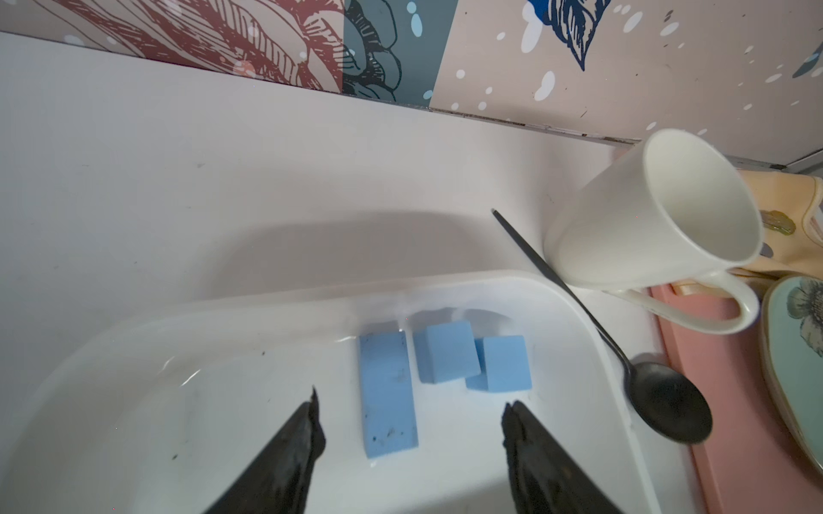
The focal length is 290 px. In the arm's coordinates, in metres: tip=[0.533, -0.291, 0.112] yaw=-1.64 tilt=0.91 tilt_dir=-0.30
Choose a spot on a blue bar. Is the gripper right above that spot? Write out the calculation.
Blue bar: pixel (387, 396)
Where the gripper would land: (373, 402)
Offset right in the image ≈ 0.008 m
Offset up in the image ≈ 0.003 m
Image right, in the arm's axes = (cos(yaw), sin(yaw)) = (cos(-1.64), sin(-1.64)) = (-0.069, -0.998)
Image up, in the arm's axes = (-sin(yaw), cos(yaw)) = (0.998, -0.069)
Move = offset right · image right + offset up · image up = 0.008 · (-0.069, -0.998) + 0.003 · (0.998, -0.069) = (0.002, -0.008) m
Target = tip + move = (0.533, -0.291) + (0.002, -0.008) = (0.535, -0.299) m
Length of the move = √(0.002² + (-0.008)²) = 0.008 m
Lined up (within 0.02 m)? 0.008 < 0.02, so yes
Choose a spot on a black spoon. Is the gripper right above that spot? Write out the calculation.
Black spoon: pixel (672, 405)
Where the gripper would land: (373, 402)
Offset right in the image ≈ 0.217 m
Offset up in the image ≈ -0.006 m
Image right, in the arm's axes = (cos(yaw), sin(yaw)) = (cos(-1.64), sin(-1.64)) = (-0.069, -0.998)
Image up, in the arm's axes = (-sin(yaw), cos(yaw)) = (0.998, -0.069)
Move = offset right · image right + offset up · image up = 0.217 · (-0.069, -0.998) + (-0.006) · (0.998, -0.069) = (-0.021, -0.216) m
Target = tip + move = (0.533, -0.291) + (-0.021, -0.216) = (0.512, -0.507) m
Length of the move = √((-0.021)² + (-0.216)²) = 0.217 m
Lined up (within 0.02 m)? 0.217 ≥ 0.02, so no
